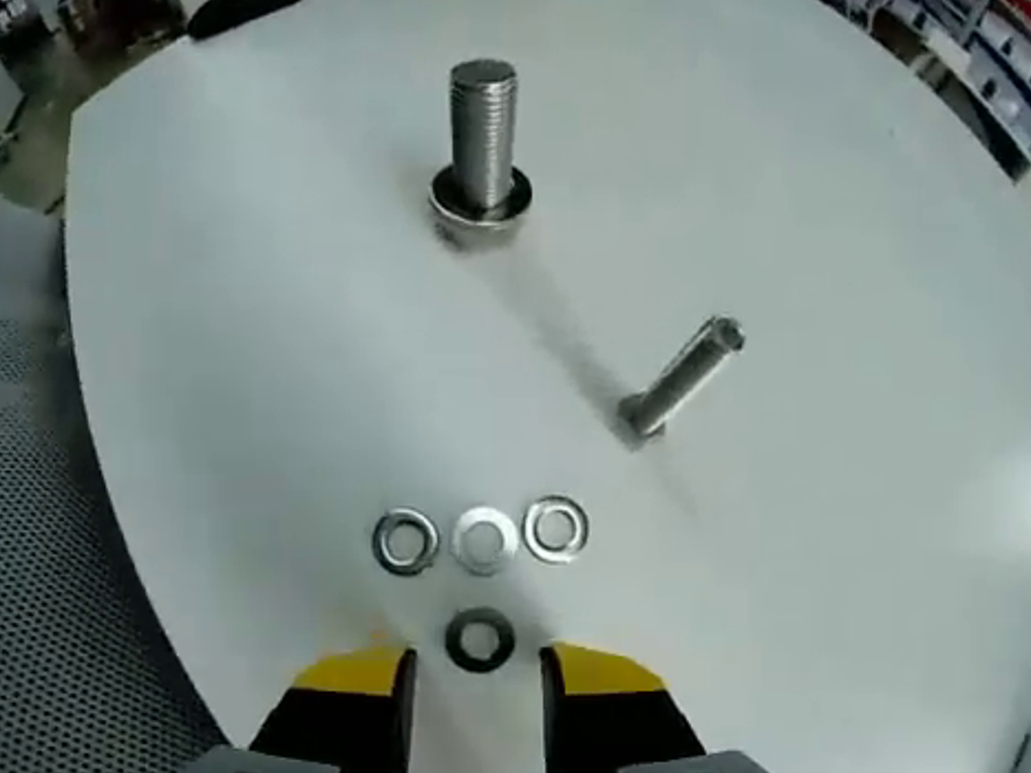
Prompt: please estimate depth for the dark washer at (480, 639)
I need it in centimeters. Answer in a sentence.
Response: The dark washer at (480, 639) lies at roughly 12.6 centimeters from the camera.

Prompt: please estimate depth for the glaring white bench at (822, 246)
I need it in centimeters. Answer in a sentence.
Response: The glaring white bench at (822, 246) lies at roughly 16.3 centimeters from the camera.

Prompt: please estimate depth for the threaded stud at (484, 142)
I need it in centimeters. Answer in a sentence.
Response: The threaded stud at (484, 142) lies at roughly 11.9 centimeters from the camera.

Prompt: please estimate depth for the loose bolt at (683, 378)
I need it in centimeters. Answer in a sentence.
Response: The loose bolt at (683, 378) lies at roughly 10.3 centimeters from the camera.

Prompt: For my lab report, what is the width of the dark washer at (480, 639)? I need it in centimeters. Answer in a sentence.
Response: From the image, the width of the dark washer at (480, 639) is estimated at 2.0 centimeters.

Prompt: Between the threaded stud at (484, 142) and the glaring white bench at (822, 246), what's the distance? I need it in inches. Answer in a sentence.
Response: The straight-line distance between the threaded stud at (484, 142) and the glaring white bench at (822, 246) is 7.0 inches.

